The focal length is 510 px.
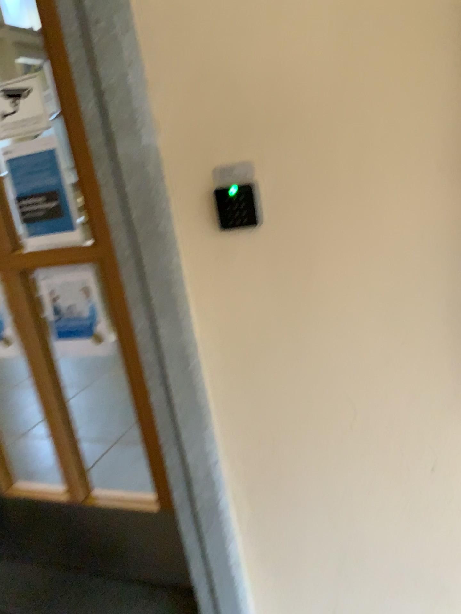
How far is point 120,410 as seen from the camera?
3205mm

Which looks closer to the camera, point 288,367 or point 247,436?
point 288,367

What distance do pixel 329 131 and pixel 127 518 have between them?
1.41 m

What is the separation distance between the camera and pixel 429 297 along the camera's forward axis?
95cm

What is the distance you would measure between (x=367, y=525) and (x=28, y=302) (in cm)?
120

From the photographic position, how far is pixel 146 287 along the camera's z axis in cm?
111

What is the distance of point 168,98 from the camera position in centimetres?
101

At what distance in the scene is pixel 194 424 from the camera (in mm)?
1180

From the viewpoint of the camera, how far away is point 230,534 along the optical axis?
4.14ft

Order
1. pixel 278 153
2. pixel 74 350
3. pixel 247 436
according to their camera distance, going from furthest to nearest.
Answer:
pixel 74 350 → pixel 247 436 → pixel 278 153

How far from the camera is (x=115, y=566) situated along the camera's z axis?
1.86 meters

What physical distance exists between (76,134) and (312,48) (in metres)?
0.55

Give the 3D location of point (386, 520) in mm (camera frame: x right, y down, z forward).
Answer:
(343, 481, 1121)

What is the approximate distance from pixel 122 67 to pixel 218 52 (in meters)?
0.19

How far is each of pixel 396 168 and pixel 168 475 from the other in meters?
0.85

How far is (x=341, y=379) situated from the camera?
1.06m

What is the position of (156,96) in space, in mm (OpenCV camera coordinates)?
(-145, -404, 1014)

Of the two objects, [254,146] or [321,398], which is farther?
[321,398]

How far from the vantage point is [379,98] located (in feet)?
2.90

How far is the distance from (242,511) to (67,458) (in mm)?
770

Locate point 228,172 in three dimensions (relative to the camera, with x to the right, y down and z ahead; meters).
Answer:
(0.00, -0.25, 1.01)

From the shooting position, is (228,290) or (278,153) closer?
(278,153)

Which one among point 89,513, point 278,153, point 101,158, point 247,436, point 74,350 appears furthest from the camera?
point 89,513
